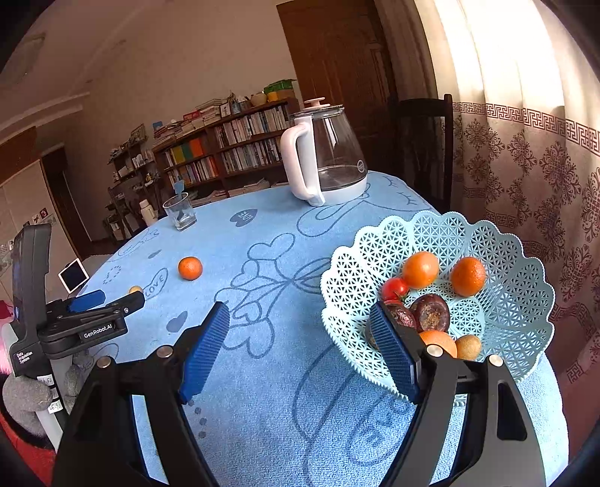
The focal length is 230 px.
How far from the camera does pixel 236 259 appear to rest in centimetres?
34.9

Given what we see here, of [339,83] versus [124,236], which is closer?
[339,83]

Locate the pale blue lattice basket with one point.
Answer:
(525, 299)

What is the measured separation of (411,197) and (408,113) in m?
0.932

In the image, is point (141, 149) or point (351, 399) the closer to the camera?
point (351, 399)

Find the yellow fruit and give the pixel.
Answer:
(135,289)

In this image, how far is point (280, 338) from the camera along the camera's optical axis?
0.692 ft

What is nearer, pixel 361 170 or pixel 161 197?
pixel 361 170

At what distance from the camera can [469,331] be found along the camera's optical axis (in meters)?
0.155

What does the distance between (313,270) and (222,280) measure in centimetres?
13.1

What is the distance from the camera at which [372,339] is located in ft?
0.547

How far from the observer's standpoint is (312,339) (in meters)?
0.203

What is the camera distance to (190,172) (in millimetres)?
2169

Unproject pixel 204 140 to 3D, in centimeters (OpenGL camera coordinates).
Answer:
(-89.1, 101.0, -192.8)

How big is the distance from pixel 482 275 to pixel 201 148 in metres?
2.363

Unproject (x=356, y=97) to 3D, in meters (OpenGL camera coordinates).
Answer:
(0.493, 1.229, -1.594)

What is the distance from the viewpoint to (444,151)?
940 mm

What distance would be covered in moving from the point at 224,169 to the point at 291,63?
117.8 cm

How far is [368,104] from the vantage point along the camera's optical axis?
1.602m

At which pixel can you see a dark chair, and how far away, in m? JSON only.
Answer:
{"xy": [423, 149], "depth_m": 1.013}
